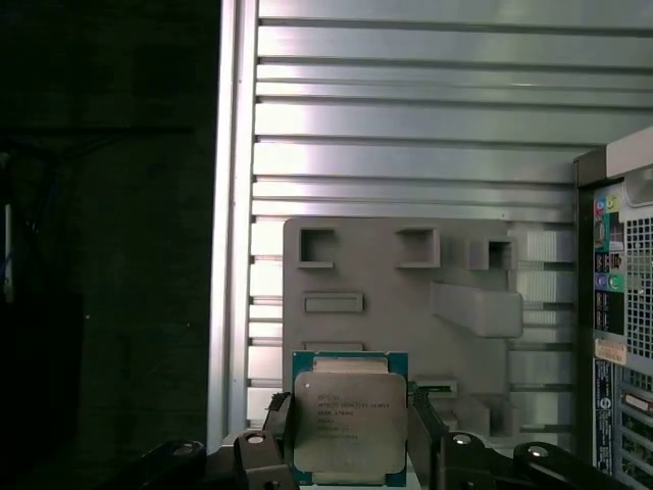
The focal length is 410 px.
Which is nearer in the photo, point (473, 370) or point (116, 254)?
point (473, 370)

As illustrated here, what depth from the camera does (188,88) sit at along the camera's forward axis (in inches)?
48.19

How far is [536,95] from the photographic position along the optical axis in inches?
15.77

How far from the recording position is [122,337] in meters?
1.211

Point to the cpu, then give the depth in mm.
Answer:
[350,428], 153 mm

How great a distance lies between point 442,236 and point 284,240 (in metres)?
0.153

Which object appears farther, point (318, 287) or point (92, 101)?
point (92, 101)

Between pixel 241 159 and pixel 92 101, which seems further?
pixel 92 101

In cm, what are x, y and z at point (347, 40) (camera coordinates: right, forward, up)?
(2.2, 40.2, 21.0)

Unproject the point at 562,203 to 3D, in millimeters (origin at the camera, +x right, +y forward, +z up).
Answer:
(235, 398, 47)

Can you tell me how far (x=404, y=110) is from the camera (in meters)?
0.400

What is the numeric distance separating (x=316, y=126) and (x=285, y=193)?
7.4 centimetres

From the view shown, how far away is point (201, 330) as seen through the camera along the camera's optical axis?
47.49 inches

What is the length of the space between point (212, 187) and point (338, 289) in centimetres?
92.6

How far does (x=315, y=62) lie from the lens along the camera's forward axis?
40.5 cm

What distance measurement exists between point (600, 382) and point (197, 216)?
3.551 ft

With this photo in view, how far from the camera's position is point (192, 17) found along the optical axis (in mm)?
1232

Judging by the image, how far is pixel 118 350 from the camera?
3.968 feet
